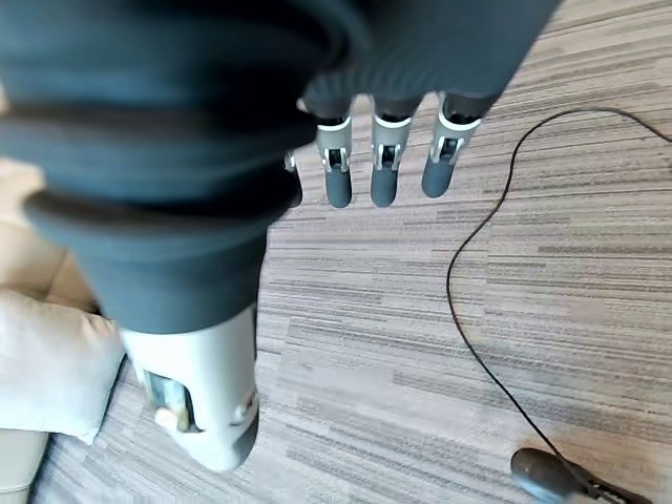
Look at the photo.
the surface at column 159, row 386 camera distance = 6.6 centimeters
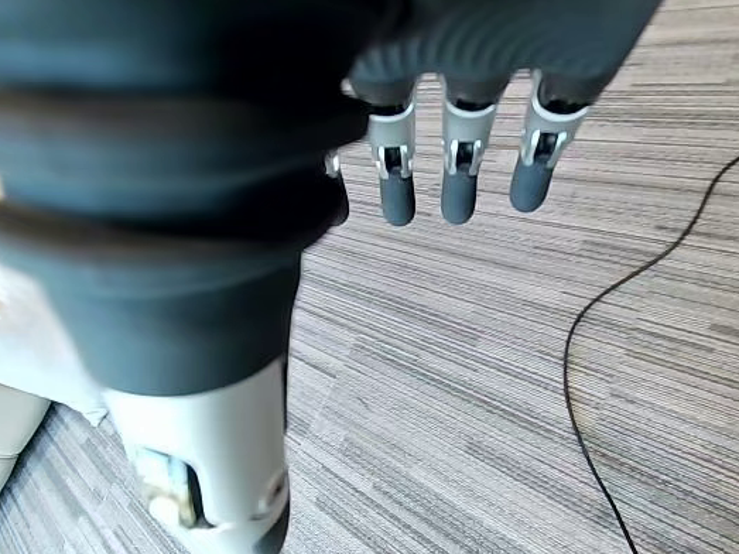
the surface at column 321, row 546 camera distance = 72.4 centimeters
